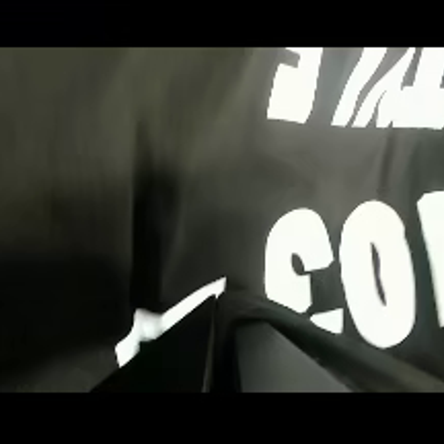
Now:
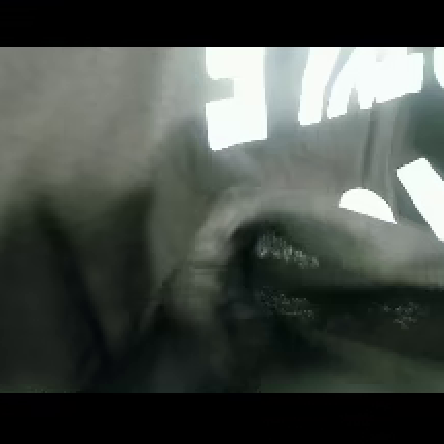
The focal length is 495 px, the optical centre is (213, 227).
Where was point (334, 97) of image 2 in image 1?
[364, 113]
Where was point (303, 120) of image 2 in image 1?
[339, 121]
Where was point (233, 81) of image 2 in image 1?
[306, 58]
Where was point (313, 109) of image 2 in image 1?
[348, 116]
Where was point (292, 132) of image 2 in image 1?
[330, 127]
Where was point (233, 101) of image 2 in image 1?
[301, 76]
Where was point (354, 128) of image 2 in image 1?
[369, 147]
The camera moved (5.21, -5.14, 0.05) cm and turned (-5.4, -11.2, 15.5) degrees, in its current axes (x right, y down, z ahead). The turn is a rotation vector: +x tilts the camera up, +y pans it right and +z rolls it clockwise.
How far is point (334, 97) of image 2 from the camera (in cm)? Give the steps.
In image 1: (364, 113)
Lens distortion: small
Without the rotation = (364, 113) rotated by (5.4, 11.2, -15.5) degrees = (435, -3)
Disparity in x = 435 - 334 = 101 px
Pixels from centre = 435 - 213 = 222 px
Depth = (focal length * move right - pixels from centre * move ahead) / disparity = (495 * 5.21 - 222 * 0.05) / 101 = (2578.95 - 11.1) / 101 = 2567.85 / 101 = 25.4 cm
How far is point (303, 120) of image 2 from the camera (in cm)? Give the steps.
In image 1: (339, 121)
Lens distortion: small
Without the rotation = (339, 121) rotated by (5.4, 11.2, -15.5) degrees = (409, 15)
Disparity in x = 409 - 303 = 106 px
Pixels from centre = 409 - 213 = 196 px
Depth = (focal length * move right - pixels from centre * move ahead) / disparity = (495 * 5.21 - 196 * 0.05) / 106 = (2578.95 - 9.8) / 106 = 2569.15 / 106 = 24.2 cm
